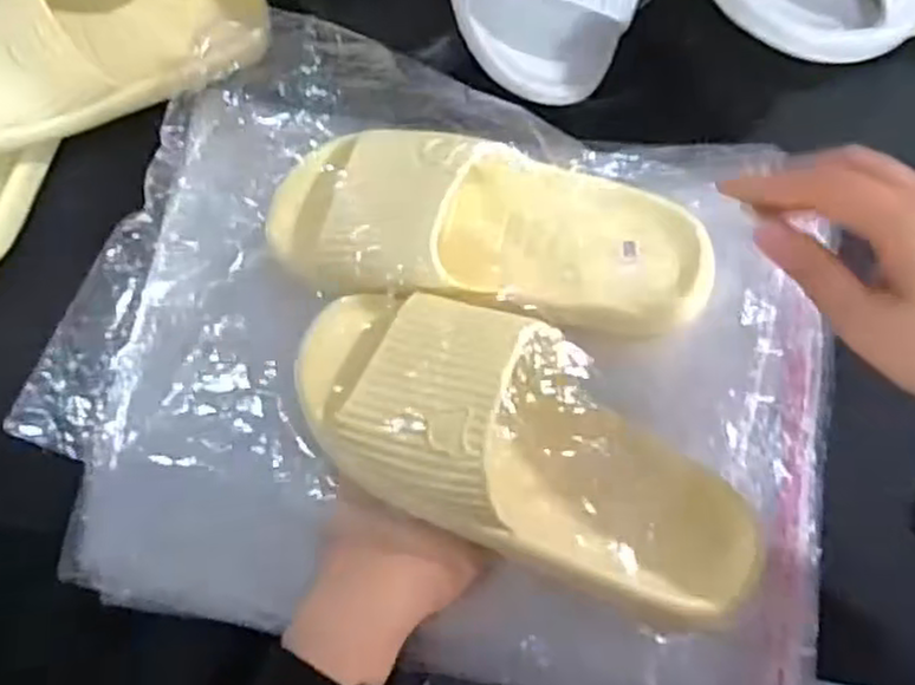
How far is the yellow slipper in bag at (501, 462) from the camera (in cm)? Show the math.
Edges: (301, 343), (762, 545)
Physical size ≈ 24.6 cm
Apparent size = sqrt((762 - 301)^2 + (545 - 343)^2) = 503 px
Focal length ≈ 830 px
Depth = focal length * physical size / apparent size = 830 * 24.6 / 503 = 40.6 cm
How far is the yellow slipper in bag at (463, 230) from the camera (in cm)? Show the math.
Edges: (271, 199), (714, 264)
Physical size ≈ 24.6 cm
Apparent size = sqrt((714 - 271)^2 + (264 - 199)^2) = 448 px
Depth = focal length * physical size / apparent size = 830 * 24.6 / 448 = 45.6 cm
